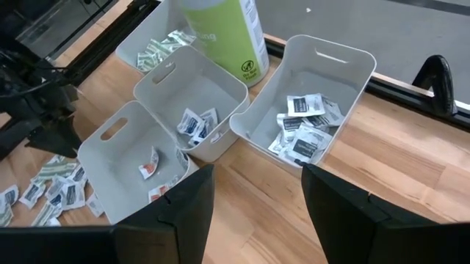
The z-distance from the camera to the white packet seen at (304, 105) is 386 millimeters.
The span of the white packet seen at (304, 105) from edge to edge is 54 millimeters.
